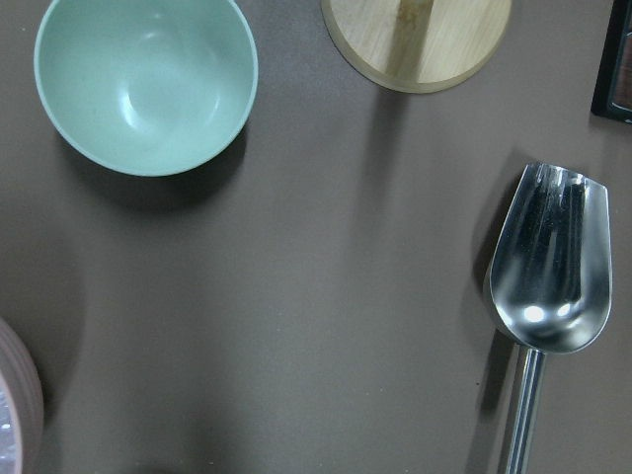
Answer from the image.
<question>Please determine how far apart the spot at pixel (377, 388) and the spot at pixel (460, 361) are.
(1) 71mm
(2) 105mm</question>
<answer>1</answer>
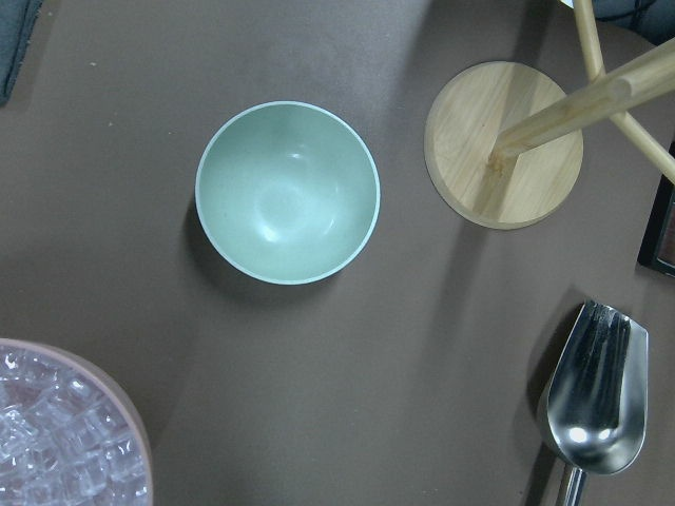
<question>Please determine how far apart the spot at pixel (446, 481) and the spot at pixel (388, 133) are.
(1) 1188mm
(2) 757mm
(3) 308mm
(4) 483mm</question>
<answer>3</answer>
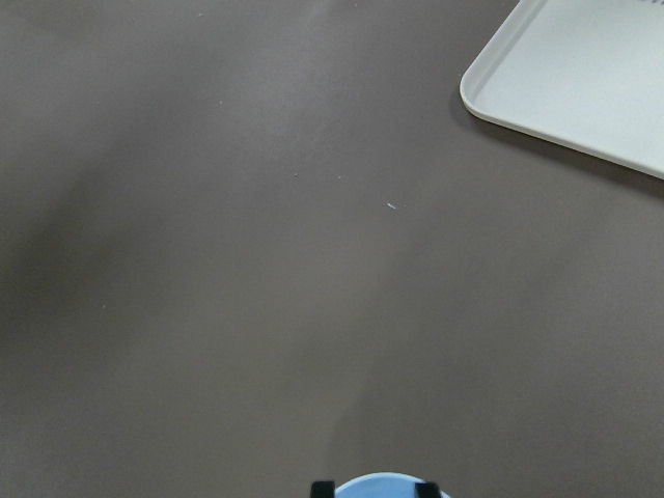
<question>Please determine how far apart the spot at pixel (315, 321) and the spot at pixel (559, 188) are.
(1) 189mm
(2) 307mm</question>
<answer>1</answer>
